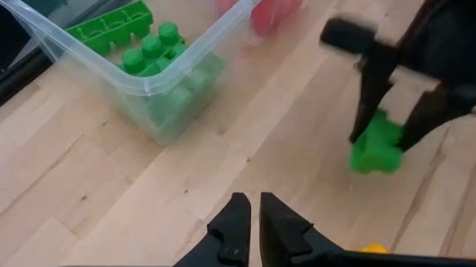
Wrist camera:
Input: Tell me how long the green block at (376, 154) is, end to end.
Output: 2.2 inches
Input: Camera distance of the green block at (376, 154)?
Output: 10.4 inches
